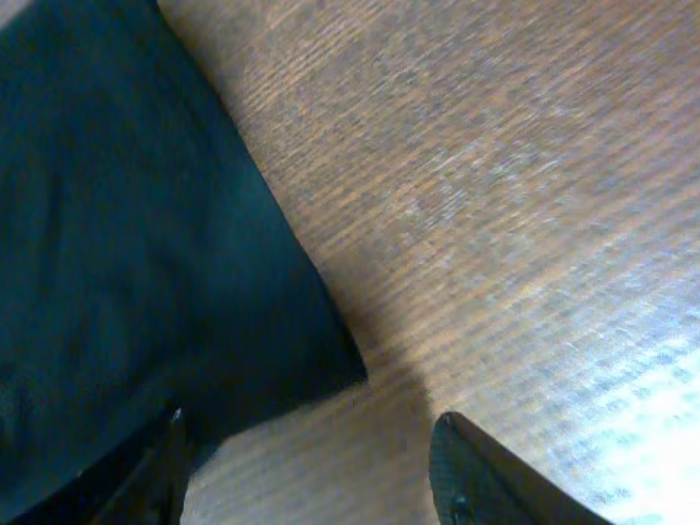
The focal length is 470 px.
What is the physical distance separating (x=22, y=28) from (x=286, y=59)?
8.1 centimetres

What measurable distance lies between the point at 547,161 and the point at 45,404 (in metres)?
0.139

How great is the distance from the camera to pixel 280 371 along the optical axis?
111mm

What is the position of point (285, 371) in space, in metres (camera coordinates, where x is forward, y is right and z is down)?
(0.111, -0.016, 0.026)

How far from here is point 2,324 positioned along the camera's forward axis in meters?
0.123

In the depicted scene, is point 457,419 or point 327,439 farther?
point 327,439

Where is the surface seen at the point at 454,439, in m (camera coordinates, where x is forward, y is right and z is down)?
(0.085, 0.018, 0.031)

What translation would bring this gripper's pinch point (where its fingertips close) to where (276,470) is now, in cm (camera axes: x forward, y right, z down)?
(1.7, -0.9, 1.5)

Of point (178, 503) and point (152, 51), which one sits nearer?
point (178, 503)

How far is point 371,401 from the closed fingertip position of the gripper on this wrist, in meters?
0.019

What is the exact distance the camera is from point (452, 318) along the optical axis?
4.17 inches

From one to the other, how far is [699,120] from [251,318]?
0.337 ft

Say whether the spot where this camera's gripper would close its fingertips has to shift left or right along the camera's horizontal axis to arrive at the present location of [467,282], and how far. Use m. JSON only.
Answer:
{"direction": "right", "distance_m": 0.034}

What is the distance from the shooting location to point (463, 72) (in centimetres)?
10.7

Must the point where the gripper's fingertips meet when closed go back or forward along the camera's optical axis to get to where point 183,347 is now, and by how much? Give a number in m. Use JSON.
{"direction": "forward", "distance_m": 0.021}

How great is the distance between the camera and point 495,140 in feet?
0.346

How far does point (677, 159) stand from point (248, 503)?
12.0 cm

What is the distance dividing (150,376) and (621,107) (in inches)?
4.87

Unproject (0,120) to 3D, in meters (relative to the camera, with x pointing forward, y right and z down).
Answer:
(0.125, -0.099, -0.040)

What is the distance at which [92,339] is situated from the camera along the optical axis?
12.0 centimetres

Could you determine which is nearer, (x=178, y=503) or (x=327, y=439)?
(x=178, y=503)

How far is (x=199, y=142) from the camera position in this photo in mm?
117

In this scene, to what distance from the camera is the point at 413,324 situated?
107 mm

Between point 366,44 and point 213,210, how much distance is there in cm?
5.4

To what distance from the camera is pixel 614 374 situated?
0.100 meters
